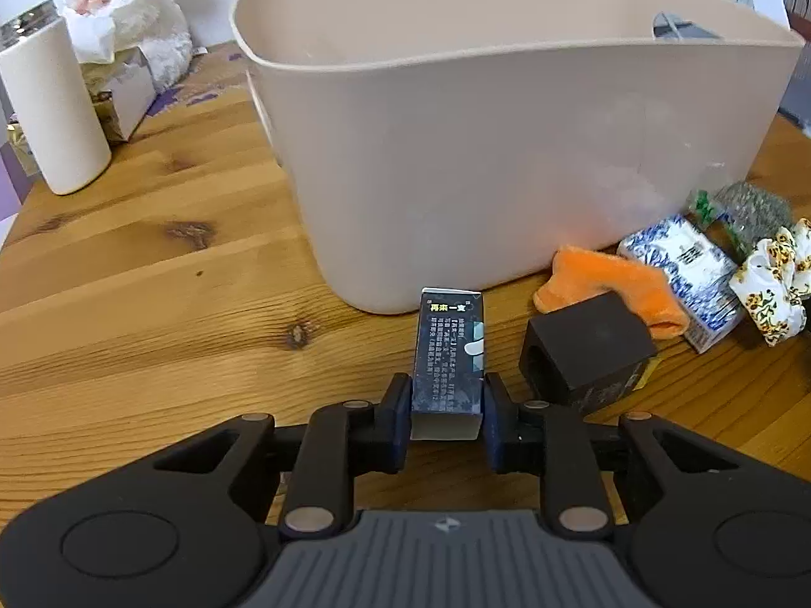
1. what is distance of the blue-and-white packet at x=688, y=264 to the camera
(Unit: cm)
about 19.9 cm
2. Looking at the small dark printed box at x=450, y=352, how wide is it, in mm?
about 22 mm
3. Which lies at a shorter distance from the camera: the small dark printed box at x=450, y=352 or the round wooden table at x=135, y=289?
the small dark printed box
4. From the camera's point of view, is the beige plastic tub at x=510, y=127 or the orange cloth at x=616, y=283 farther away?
the orange cloth
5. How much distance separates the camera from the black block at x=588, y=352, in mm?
about 156 mm
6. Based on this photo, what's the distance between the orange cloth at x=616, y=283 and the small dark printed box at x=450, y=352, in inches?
about 2.9 in
